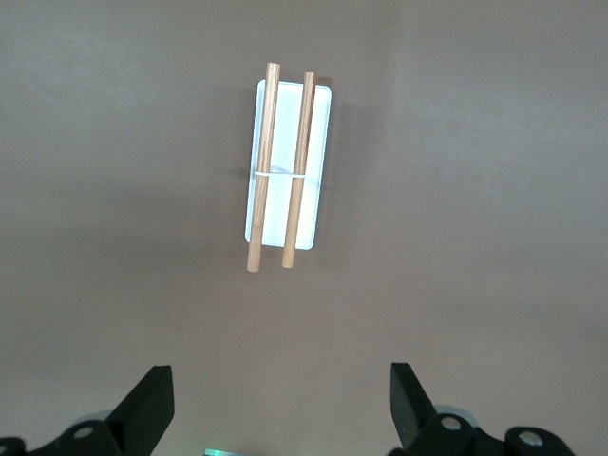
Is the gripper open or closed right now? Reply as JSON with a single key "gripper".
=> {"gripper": "open"}
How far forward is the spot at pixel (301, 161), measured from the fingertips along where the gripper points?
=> About 291 mm along the axis.
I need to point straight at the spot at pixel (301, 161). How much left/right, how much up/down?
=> Correction is 3 mm to the right and 123 mm up.
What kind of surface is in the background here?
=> plain, smooth greyish-beige surface
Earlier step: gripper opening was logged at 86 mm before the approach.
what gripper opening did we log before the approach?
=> 86 mm
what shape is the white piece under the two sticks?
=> rectangle with rounded corners
